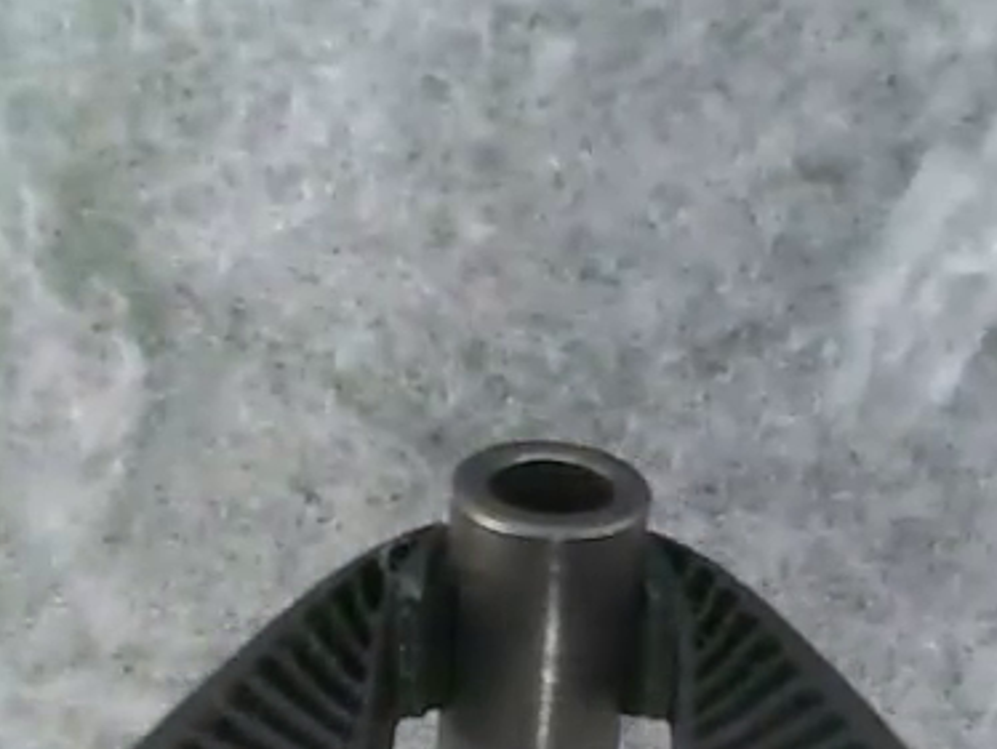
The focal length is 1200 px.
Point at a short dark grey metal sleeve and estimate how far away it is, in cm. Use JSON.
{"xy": [539, 667], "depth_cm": 11.2}
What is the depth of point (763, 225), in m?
0.131
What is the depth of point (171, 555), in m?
0.139
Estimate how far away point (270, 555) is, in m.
0.139
